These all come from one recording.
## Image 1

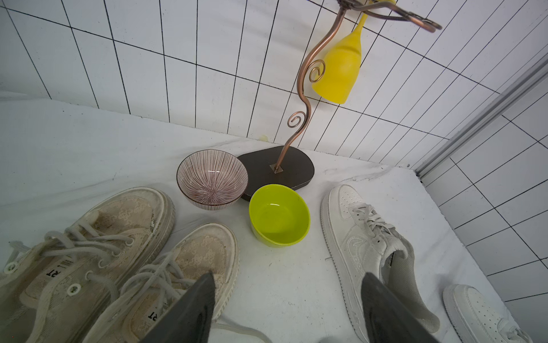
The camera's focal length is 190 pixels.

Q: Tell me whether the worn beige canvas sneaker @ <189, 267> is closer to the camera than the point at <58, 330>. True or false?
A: False
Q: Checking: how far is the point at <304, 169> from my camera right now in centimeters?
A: Approximately 47.1 cm.
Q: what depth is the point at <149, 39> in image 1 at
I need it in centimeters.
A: About 34.4 cm from the camera.
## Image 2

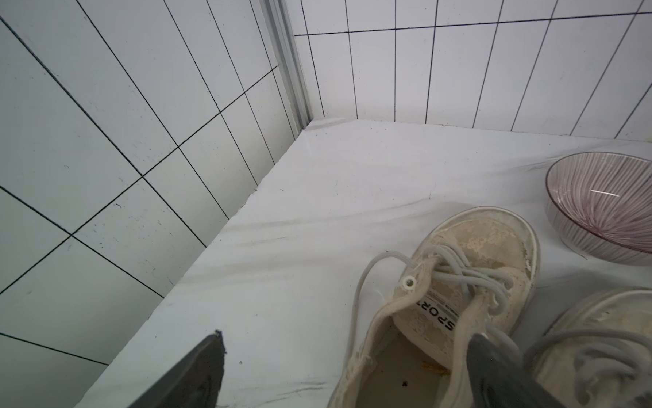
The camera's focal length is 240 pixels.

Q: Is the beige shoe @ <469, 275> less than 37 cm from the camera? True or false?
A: True
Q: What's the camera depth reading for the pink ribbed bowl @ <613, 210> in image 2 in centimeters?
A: The camera is 22.2 cm from the pink ribbed bowl @ <613, 210> in image 2.
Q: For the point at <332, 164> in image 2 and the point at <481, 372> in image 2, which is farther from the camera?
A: The point at <332, 164> in image 2 is more distant.
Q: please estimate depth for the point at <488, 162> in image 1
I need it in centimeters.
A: It's roughly 57.3 cm from the lens.
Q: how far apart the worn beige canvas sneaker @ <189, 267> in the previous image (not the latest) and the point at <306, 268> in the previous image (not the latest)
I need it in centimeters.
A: That's roughly 19.5 cm.
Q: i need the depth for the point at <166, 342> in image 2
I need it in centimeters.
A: About 25.2 cm from the camera.
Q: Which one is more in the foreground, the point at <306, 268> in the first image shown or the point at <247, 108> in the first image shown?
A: The point at <306, 268> in the first image shown sits closer.
